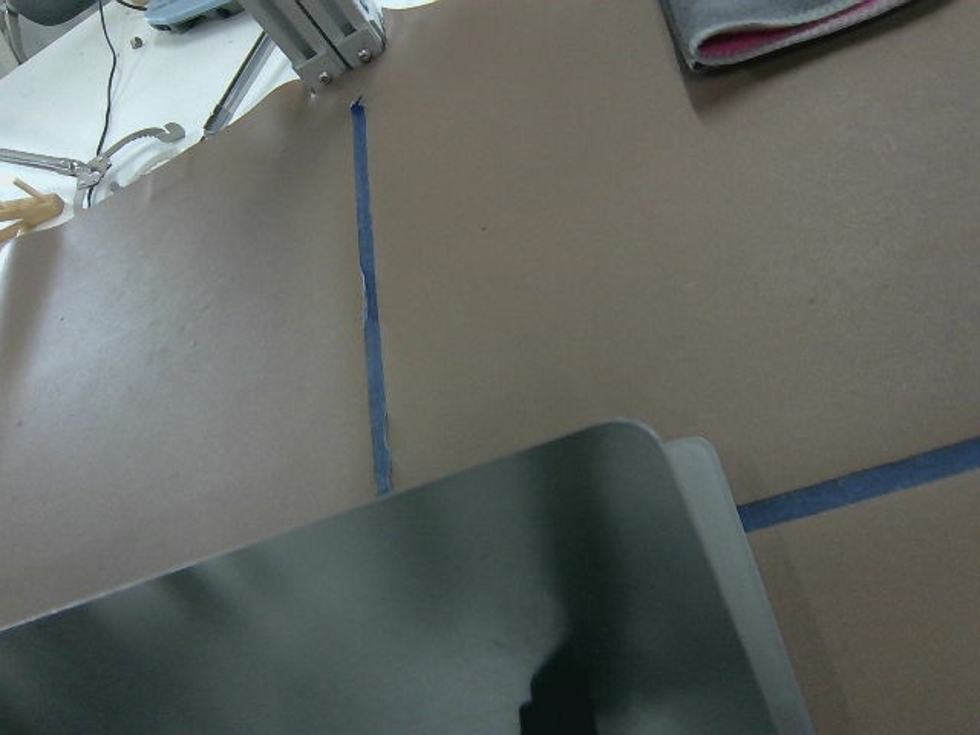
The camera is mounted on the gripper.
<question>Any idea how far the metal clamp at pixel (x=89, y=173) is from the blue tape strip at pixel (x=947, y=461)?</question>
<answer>90 cm.</answer>
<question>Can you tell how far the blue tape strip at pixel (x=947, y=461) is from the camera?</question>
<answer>23 cm.</answer>
